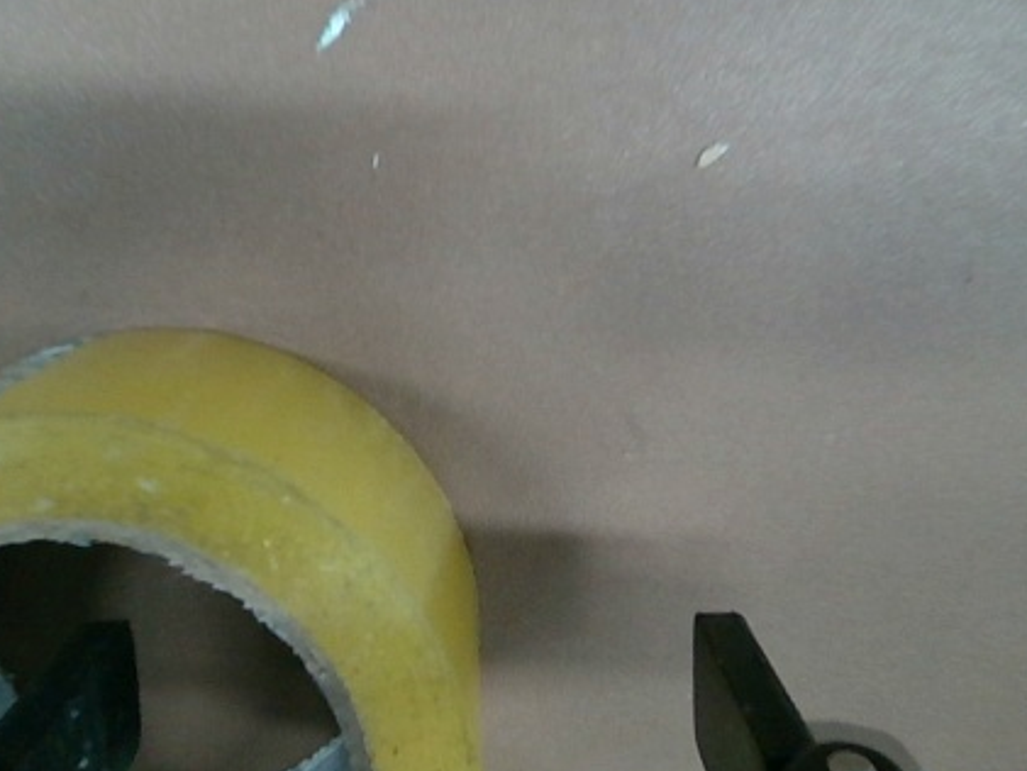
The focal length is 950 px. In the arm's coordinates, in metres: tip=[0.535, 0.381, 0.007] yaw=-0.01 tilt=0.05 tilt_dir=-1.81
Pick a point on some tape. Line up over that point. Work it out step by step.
Tape: pixel (198, 450)
Spot straight below the gripper: (417, 632)
Error right in the picture ≈ -0.023 m
Error up in the picture ≈ 0.047 m
Picture right, in the arm's axes = (cos(yaw), sin(yaw)) = (cos(-0.01), sin(-0.01)) = (1.000, -0.010)
Picture up, in the arm's axes = (-sin(yaw), cos(yaw)) = (0.010, 1.000)
Move = error right × picture right + error up × picture up = -0.023 × (1.000, -0.010) + 0.047 × (0.010, 1.000) = (-0.023, 0.047) m
Goal = tip + move = (0.535, 0.381) + (-0.023, 0.047) = (0.512, 0.428) m
Distance to move = √((-0.023)² + 0.047²) = 0.052 m
Lined up to begin with (within 0.02 m)? 0.052 ≥ 0.02, so no
